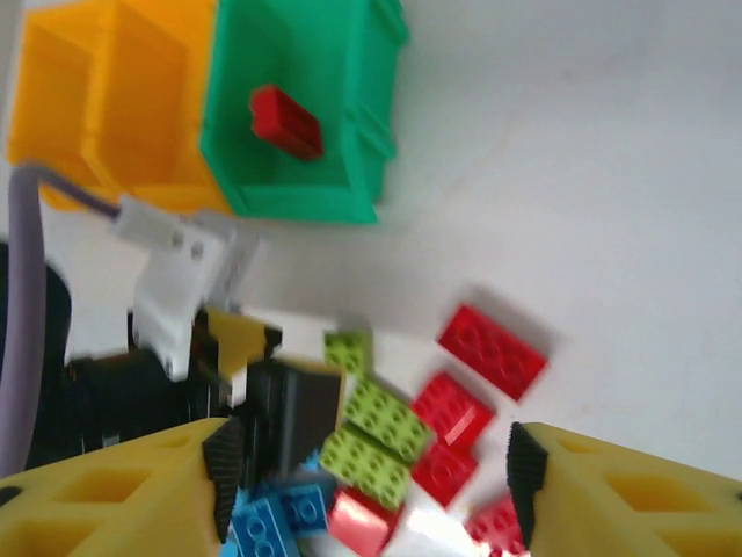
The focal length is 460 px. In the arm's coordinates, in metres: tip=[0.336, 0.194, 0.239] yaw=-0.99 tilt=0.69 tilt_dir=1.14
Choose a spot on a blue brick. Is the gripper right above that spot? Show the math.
Blue brick: at (261, 527)
Going straight down, the gripper lands at: (506, 366)
Offset right in the image ≈ -0.166 m
Offset up in the image ≈ -0.116 m
Image right, in the arm's axes = (cos(yaw), sin(yaw)) = (cos(-0.99), sin(-0.99)) = (0.549, -0.836)
Image up, in the arm's axes = (-sin(yaw), cos(yaw)) = (0.836, 0.549)
Move = offset right * image right + offset up * image up = -0.166 * (0.549, -0.836) + (-0.116) * (0.836, 0.549) = (-0.188, 0.075) m
Goal = tip + move = (0.336, 0.194) + (-0.188, 0.075) = (0.148, 0.269) m
Length of the move = sqrt((-0.188)^2 + 0.075^2) = 0.202 m
Lined up (within 0.02 m)? 0.202 >= 0.02, so no
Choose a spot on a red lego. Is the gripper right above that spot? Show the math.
Red lego: at (472, 337)
Going straight down, the gripper lands at: (506, 366)
Offset right in the image ≈ -0.020 m
Offset up in the image ≈ 0.018 m
Image right, in the arm's axes = (cos(yaw), sin(yaw)) = (cos(-0.99), sin(-0.99)) = (0.549, -0.836)
Image up, in the arm's axes = (-sin(yaw), cos(yaw)) = (0.836, 0.549)
Move = offset right * image right + offset up * image up = -0.020 * (0.549, -0.836) + 0.018 * (0.836, 0.549) = (0.004, 0.027) m
Goal = tip + move = (0.336, 0.194) + (0.004, 0.027) = (0.340, 0.221) m
Length of the move = sqrt(0.004^2 + 0.027^2) = 0.027 m
Lined up (within 0.02 m)? 0.027 >= 0.02, so no
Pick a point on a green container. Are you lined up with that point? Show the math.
Green container: at (328, 51)
Going straight down, the gripper lands at: (506, 366)
Offset right in the image ≈ -0.135 m
Offset up in the image ≈ 0.246 m
Image right, in the arm's axes = (cos(yaw), sin(yaw)) = (cos(-0.99), sin(-0.99)) = (0.549, -0.836)
Image up, in the arm's axes = (-sin(yaw), cos(yaw)) = (0.836, 0.549)
Move = offset right * image right + offset up * image up = -0.135 * (0.549, -0.836) + 0.246 * (0.836, 0.549) = (0.132, 0.248) m
Goal = tip + move = (0.336, 0.194) + (0.132, 0.248) = (0.468, 0.442) m
Length of the move = sqrt(0.132^2 + 0.248^2) = 0.281 m
Lined up (within 0.02 m)? 0.281 >= 0.02, so no
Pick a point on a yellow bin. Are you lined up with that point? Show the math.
Yellow bin: at (114, 74)
Going straight down, the gripper lands at: (506, 366)
Offset right in the image ≈ -0.300 m
Offset up in the image ≈ 0.229 m
Image right, in the arm's axes = (cos(yaw), sin(yaw)) = (cos(-0.99), sin(-0.99)) = (0.549, -0.836)
Image up, in the arm's axes = (-sin(yaw), cos(yaw)) = (0.836, 0.549)
Move = offset right * image right + offset up * image up = -0.300 * (0.549, -0.836) + 0.229 * (0.836, 0.549) = (0.027, 0.377) m
Goal = tip + move = (0.336, 0.194) + (0.027, 0.377) = (0.363, 0.571) m
Length of the move = sqrt(0.027^2 + 0.377^2) = 0.378 m
Lined up (within 0.02 m)? 0.378 >= 0.02, so no
